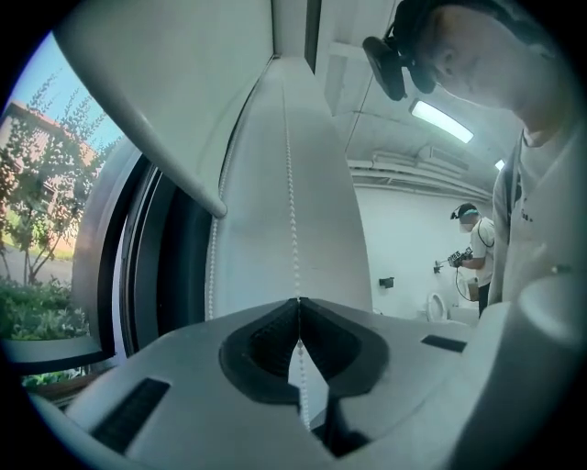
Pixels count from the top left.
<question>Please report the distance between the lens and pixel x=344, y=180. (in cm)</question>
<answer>Pixel x=344, y=180 is at a depth of 20.4 centimeters.</answer>
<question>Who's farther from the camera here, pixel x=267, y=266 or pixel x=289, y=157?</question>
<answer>Of the two, pixel x=267, y=266 and pixel x=289, y=157, the farther is pixel x=289, y=157.</answer>
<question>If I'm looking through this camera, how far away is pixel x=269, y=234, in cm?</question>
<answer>Measured from the camera, pixel x=269, y=234 is 18.4 centimeters away.</answer>
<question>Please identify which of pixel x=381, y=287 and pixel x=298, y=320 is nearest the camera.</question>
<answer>Measured from the camera, the closer of pixel x=381, y=287 and pixel x=298, y=320 is pixel x=298, y=320.</answer>
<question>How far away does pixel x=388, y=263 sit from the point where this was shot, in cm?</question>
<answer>The camera is separated from pixel x=388, y=263 by 166.9 centimeters.</answer>
